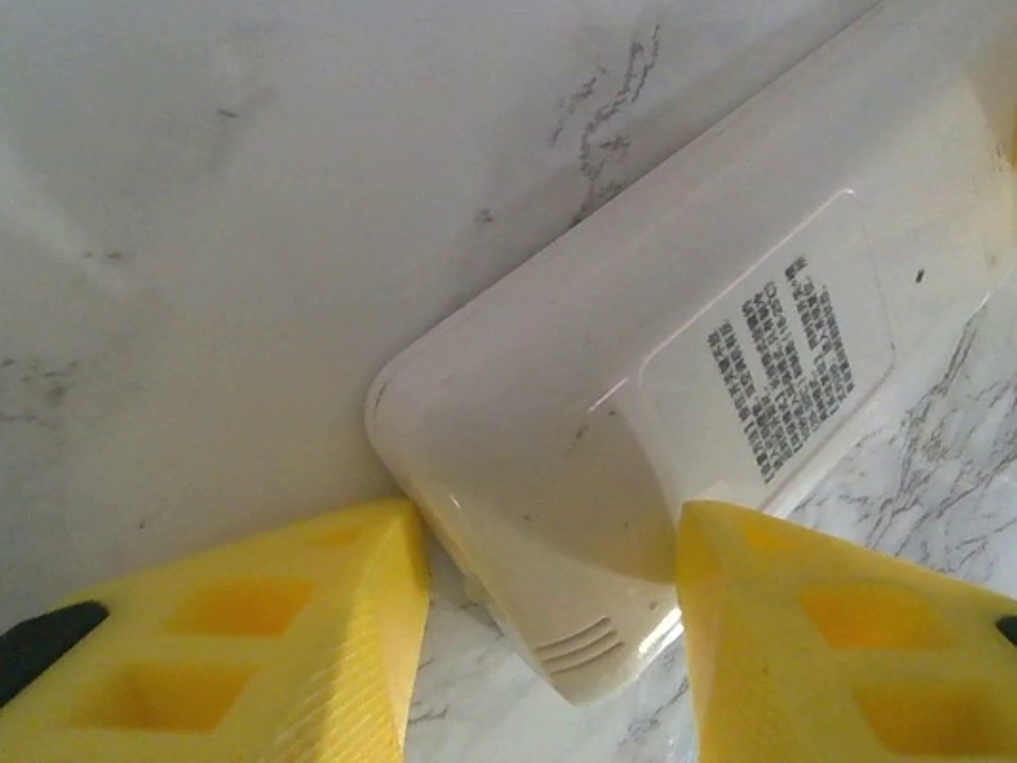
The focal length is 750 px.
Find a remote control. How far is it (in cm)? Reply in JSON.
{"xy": [701, 342], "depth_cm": 8.7}
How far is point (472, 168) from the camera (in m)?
0.088
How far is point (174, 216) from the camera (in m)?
0.072
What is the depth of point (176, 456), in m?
0.076
